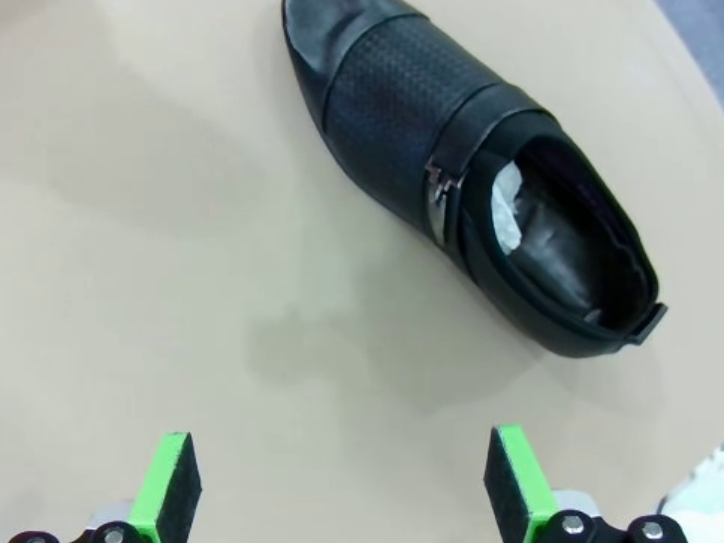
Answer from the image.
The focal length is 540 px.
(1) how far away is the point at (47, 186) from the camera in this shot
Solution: Around 30.6 centimetres.
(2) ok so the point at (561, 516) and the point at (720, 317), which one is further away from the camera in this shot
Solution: The point at (720, 317).
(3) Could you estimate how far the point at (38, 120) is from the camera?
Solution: Around 30.5 centimetres.
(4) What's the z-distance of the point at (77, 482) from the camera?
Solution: Around 30.7 centimetres.
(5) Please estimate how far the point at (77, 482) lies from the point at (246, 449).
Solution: Around 12.2 centimetres.
